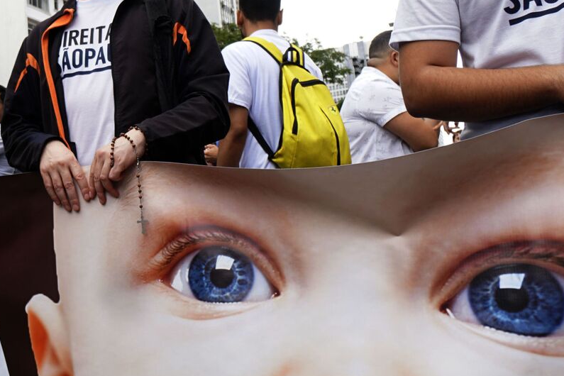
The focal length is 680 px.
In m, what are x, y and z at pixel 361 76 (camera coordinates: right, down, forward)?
(0.37, -0.56, 3.53)

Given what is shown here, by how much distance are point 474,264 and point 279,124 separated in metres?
1.75

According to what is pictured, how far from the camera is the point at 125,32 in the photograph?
2.00 meters

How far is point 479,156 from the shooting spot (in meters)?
1.37

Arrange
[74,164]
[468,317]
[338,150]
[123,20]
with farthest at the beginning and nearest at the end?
[338,150] → [123,20] → [74,164] → [468,317]

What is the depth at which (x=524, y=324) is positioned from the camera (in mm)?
1346

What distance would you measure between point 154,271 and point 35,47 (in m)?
0.98

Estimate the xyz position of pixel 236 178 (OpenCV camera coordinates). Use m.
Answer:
(-0.11, -0.02, 1.52)

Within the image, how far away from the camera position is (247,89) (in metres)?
3.04

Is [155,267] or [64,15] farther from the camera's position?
[64,15]

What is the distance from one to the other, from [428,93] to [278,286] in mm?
504

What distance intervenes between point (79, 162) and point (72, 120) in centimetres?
16

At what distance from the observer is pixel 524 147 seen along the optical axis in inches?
53.6

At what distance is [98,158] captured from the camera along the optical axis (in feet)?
5.20

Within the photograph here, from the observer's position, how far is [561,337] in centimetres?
133

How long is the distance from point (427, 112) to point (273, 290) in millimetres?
502

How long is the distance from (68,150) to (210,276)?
1.74ft

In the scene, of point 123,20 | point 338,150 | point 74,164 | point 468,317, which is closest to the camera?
point 468,317

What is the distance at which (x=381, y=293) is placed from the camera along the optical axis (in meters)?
1.39

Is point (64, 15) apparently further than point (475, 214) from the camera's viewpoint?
Yes

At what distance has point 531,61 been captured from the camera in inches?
58.4

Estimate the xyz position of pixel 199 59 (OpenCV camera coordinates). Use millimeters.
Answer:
(-247, -382, 2004)

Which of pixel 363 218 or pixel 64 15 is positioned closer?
pixel 363 218
